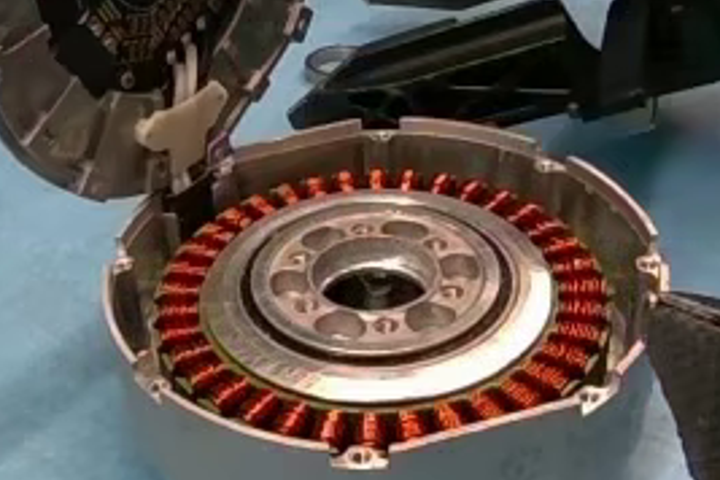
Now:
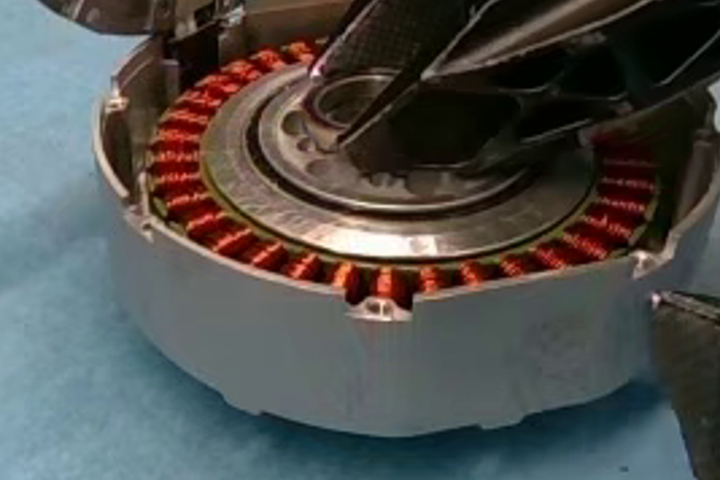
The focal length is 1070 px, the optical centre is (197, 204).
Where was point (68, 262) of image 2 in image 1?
[89, 403]
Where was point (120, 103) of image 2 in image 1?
[126, 263]
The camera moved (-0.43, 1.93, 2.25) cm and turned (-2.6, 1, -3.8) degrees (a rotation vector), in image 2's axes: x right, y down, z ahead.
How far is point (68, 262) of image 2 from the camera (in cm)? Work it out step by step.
Match in image 1: (89, 403)
Lens distortion: small
With the camera's turn undone = (89, 403) rotated by (2.6, -1, 3.8) degrees = (60, 345)
Parallax in y = 345 - 262 = 83 px
Pixels from centre = 345 - 204 = 141 px
Depth = (focal length * move down - pixels from centre * move ahead) / parallax = (1070 * 1.93 - 141 * 2.25) / 83 = (2065.1 - 317.25) / 83 = 1747.85 / 83 = 21.1 cm
